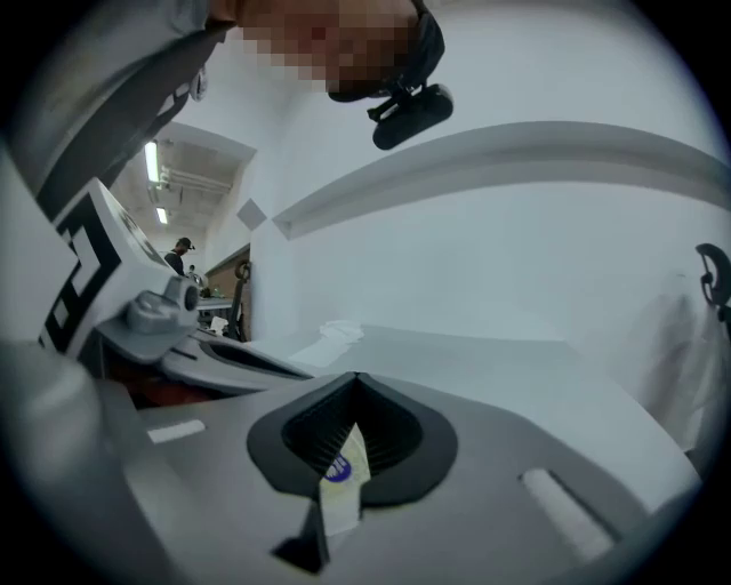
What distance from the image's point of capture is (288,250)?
1339mm

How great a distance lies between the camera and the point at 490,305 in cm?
56.7

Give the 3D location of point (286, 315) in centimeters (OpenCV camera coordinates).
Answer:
(-63.0, 21.7, 131.8)

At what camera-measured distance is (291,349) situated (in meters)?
0.524

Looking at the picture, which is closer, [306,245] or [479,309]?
[479,309]

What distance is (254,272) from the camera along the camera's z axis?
1357mm

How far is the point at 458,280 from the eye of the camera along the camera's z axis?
638 millimetres

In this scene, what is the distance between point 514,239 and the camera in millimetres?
504

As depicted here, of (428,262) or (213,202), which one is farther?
(213,202)

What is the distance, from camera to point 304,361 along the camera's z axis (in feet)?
1.432

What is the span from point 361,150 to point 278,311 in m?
1.216

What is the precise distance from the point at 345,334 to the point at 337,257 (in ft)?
1.726

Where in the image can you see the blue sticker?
(338,467)

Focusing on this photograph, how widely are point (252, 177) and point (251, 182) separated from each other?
0.128 ft

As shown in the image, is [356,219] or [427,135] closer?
[427,135]

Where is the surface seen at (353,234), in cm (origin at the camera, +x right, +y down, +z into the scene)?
(-5.9, -30.5, 94.3)

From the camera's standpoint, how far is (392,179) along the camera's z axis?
782mm

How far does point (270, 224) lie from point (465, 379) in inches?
58.99
